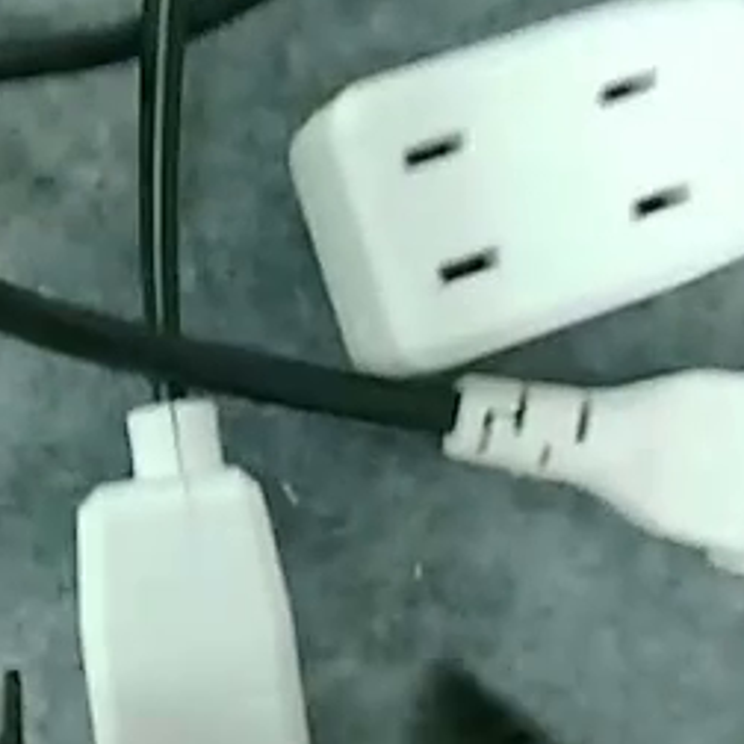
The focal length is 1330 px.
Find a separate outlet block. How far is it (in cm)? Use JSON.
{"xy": [512, 187], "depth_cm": 13.6}
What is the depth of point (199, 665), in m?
0.136
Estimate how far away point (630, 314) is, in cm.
15.8
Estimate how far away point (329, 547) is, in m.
0.158
